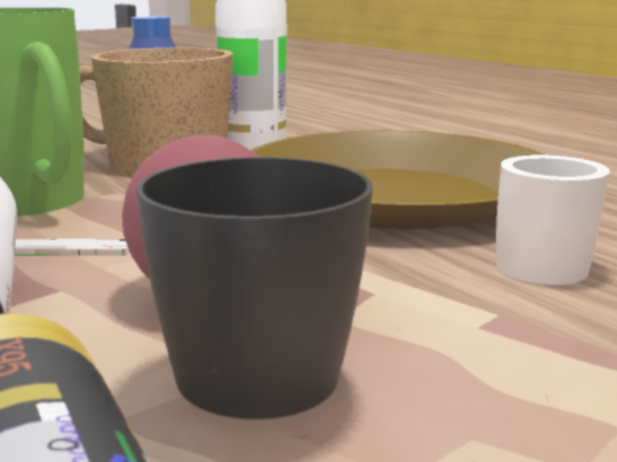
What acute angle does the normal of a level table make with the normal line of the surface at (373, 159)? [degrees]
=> around 34°
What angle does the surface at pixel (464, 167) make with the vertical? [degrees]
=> around 56°
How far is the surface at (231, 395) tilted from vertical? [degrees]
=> around 11°
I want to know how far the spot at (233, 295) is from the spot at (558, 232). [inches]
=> around 6.8 inches
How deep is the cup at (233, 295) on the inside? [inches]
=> around 2.5 inches
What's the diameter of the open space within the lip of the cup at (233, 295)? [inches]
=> around 2.7 inches
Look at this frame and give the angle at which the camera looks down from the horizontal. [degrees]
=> around 18°
